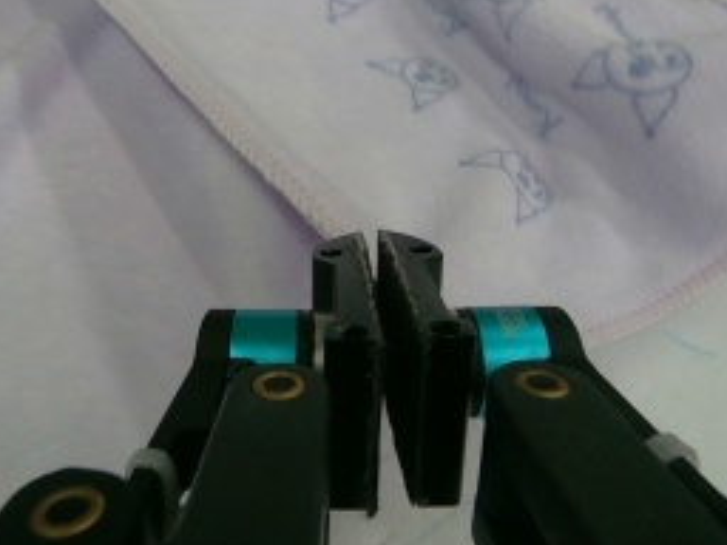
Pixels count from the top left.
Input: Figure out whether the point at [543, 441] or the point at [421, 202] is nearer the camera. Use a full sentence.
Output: Checking the point at [421, 202] against the point at [543, 441], the one with less depth is the point at [543, 441].
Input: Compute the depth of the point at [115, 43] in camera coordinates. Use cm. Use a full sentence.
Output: From the viewpoint of this photo, the point at [115, 43] is 21.6 centimetres away.
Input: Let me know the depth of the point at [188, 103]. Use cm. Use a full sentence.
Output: The picture puts the point at [188, 103] at a depth of 20.4 centimetres.
